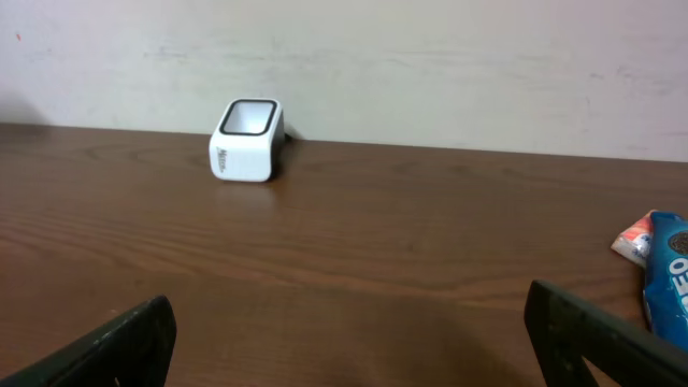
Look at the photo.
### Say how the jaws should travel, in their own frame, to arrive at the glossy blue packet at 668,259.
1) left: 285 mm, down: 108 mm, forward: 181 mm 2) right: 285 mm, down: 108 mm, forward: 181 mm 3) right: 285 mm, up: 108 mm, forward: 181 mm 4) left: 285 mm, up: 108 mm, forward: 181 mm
2

